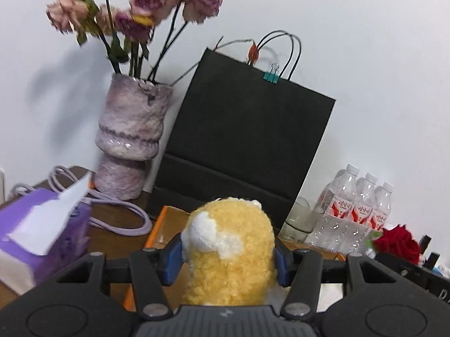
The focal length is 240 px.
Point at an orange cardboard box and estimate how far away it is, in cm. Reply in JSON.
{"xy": [160, 225], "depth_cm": 30.4}
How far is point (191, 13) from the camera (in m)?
0.298
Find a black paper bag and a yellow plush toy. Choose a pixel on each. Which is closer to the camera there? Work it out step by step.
Black paper bag: at (246, 143), depth ≈ 41.5 cm
Yellow plush toy: at (229, 254), depth ≈ 10.8 cm
Comparison: 10.8 < 41.5
Answer: yellow plush toy
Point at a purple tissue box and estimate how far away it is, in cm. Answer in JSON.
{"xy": [34, 238], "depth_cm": 16.9}
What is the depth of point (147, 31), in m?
0.294
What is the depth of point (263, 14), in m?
0.435
